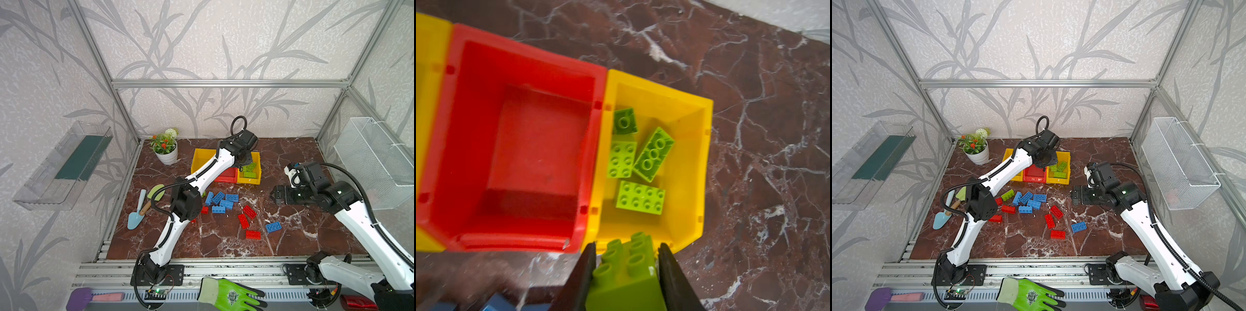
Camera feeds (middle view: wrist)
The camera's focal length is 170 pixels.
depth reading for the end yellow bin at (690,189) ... 19.7 centimetres
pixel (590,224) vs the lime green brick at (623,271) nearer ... the lime green brick at (623,271)
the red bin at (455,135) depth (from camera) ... 14.2 centimetres
